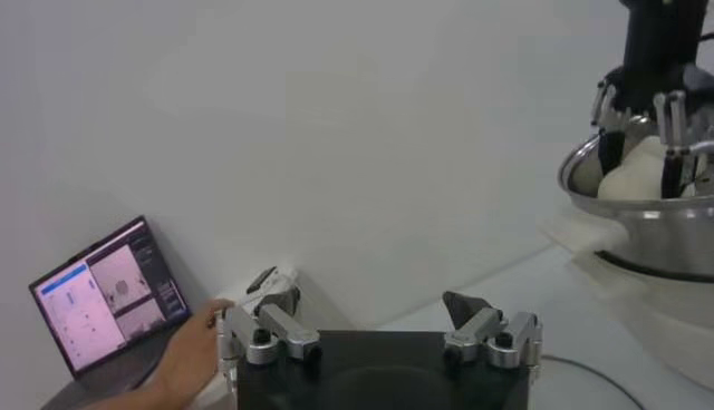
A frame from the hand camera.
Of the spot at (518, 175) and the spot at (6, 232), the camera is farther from the spot at (6, 232).
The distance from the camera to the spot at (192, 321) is 51.7 cm.
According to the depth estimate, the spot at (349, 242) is 73.9 cm from the camera.
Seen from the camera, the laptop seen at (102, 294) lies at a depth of 81.9 cm.
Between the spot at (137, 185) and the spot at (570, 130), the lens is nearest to the spot at (570, 130).
